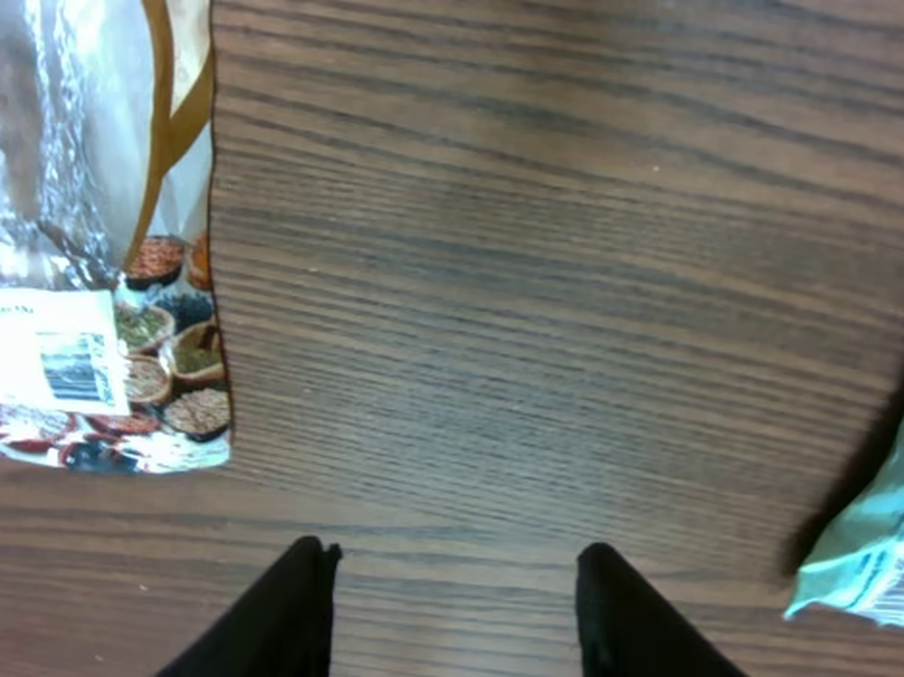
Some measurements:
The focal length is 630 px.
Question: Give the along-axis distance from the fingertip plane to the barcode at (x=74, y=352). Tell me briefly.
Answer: The barcode at (x=74, y=352): 6.6 centimetres.

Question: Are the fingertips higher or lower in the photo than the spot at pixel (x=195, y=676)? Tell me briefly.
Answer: In the photo, the fingertips appear higher than the spot at pixel (x=195, y=676).

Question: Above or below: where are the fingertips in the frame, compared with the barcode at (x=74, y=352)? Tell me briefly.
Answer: The fingertips appear below the barcode at (x=74, y=352) in the frame.

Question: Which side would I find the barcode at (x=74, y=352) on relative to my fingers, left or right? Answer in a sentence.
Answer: It's left for the barcode at (x=74, y=352).

